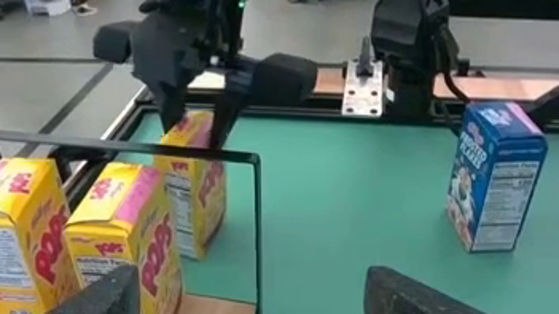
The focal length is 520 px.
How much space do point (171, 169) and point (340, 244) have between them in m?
0.186

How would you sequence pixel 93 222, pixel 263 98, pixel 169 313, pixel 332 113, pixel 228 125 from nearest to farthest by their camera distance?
pixel 93 222
pixel 169 313
pixel 263 98
pixel 228 125
pixel 332 113

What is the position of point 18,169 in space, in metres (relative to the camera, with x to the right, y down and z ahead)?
(-0.174, 0.008, 0.324)

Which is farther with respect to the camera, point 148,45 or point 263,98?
point 263,98

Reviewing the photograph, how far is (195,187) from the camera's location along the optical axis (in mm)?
443

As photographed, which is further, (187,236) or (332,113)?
(332,113)

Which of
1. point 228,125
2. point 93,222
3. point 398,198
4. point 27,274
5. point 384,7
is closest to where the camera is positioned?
point 93,222

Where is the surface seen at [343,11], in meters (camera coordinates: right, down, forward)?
(0.414, -0.978, 3.681)

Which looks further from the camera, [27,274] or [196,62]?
[196,62]

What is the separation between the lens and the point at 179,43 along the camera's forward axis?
35.0 cm

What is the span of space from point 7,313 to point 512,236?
1.417 feet

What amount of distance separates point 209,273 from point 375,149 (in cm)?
28.0

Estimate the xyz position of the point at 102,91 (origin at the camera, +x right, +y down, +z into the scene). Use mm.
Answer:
(-995, -369, 2825)

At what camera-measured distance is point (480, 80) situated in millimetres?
803

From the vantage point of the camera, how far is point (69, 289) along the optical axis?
14.04 inches

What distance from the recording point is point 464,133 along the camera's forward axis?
0.508 meters

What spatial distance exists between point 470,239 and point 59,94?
2.727 m

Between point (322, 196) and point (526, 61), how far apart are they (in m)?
2.644

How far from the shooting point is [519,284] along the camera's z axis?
47.2cm

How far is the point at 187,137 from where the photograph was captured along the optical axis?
17.68 inches

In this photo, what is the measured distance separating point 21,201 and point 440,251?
379 mm

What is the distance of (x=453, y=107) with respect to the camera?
28.15 inches

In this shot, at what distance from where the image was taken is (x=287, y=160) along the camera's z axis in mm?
639
